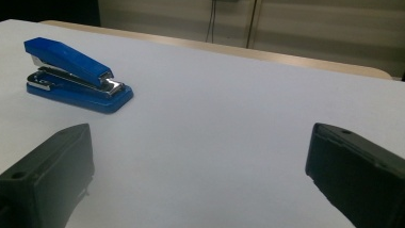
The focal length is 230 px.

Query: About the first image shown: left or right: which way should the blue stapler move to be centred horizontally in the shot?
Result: Right.
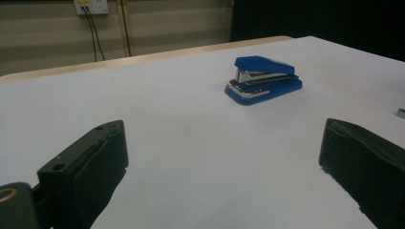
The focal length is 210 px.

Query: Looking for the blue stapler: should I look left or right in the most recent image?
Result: Right.
